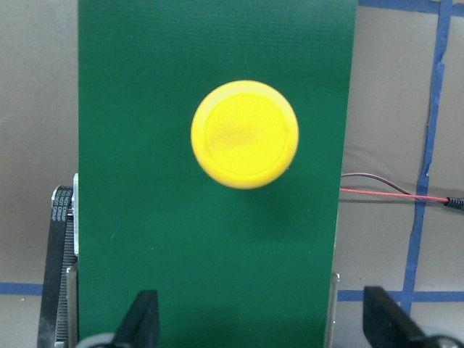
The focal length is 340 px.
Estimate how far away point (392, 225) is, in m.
0.280
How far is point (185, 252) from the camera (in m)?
0.196
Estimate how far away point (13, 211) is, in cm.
25.8
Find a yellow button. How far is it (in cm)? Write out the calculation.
Pixel: (245, 134)
Edges: (191, 135), (299, 135)
Apparent span = 299 - 191 = 108 px
Actual span ≈ 4.9 cm
Depth = focal length · actual span / apparent span = 340 · 4.9 / 108 = 15.4 cm
